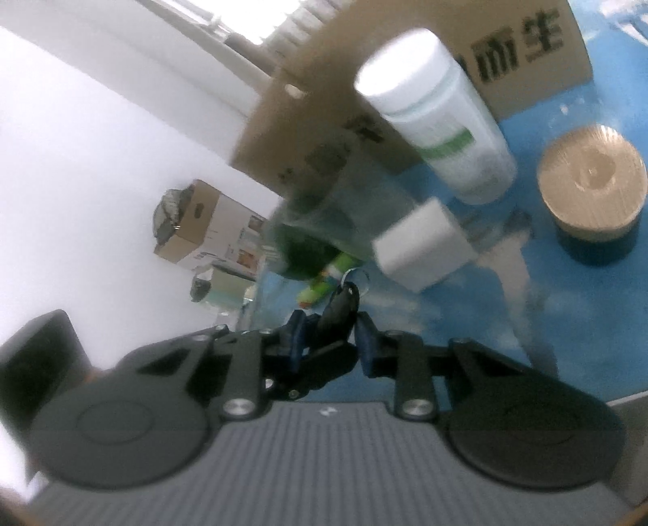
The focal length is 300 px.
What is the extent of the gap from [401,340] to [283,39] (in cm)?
263.6

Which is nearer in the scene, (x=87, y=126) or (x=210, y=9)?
(x=87, y=126)

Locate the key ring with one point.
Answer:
(357, 279)

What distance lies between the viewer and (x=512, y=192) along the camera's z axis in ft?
0.59

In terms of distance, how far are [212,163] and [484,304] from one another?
1.35 m

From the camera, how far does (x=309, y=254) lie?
10.22 inches

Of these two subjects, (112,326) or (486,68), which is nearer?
(486,68)

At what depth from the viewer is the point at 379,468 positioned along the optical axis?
43mm

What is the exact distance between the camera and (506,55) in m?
0.16

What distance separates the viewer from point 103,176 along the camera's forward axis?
135.5cm

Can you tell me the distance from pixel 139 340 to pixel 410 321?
1764mm

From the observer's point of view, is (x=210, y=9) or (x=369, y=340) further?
(x=210, y=9)

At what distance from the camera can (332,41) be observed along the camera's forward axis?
0.35 m

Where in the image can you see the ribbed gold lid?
[591, 174]

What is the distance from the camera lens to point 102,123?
104.2cm

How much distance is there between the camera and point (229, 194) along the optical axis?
1.48m

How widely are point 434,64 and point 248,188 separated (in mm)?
1389

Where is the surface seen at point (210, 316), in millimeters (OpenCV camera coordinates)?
(-733, 376, 1754)

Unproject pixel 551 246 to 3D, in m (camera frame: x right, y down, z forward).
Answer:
(0.131, -0.005, 0.146)
